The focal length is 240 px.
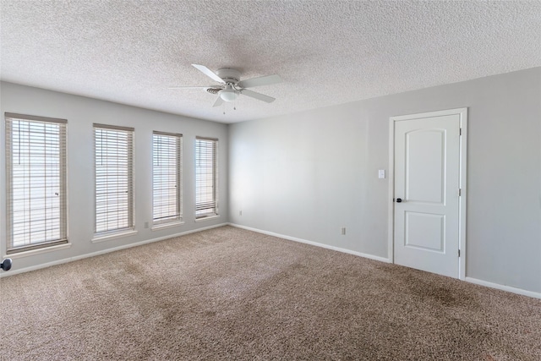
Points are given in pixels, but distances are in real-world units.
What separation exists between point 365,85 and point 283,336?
2.98 meters

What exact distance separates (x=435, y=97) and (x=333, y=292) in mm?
2776

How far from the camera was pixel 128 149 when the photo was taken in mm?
4223

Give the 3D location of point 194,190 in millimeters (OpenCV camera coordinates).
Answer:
(-1617, 217, 5199)

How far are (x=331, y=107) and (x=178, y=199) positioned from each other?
11.3 feet

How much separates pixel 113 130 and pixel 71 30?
238 centimetres

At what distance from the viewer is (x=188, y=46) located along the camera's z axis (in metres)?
2.14

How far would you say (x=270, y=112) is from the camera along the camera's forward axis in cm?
456

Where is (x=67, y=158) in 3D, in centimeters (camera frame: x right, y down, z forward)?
(-295, -32, 354)

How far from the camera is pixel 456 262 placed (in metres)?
3.07

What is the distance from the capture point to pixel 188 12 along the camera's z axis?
5.49 ft

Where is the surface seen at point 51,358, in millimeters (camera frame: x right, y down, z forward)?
(-1579, 1289, 1758)

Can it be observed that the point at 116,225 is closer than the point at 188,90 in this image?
No

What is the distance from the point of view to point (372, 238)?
12.3 ft

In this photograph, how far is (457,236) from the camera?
10.1 ft

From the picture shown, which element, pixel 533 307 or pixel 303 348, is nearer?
pixel 303 348

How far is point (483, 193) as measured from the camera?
289cm

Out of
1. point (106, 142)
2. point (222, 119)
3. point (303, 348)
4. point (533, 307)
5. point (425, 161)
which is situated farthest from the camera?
point (222, 119)

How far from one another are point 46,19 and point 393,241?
14.3ft

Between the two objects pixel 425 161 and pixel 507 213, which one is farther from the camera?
pixel 425 161

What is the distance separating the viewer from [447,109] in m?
3.08

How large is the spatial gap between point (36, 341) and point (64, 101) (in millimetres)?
3059

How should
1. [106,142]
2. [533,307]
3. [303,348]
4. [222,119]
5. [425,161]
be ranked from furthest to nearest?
[222,119] > [106,142] > [425,161] > [533,307] > [303,348]
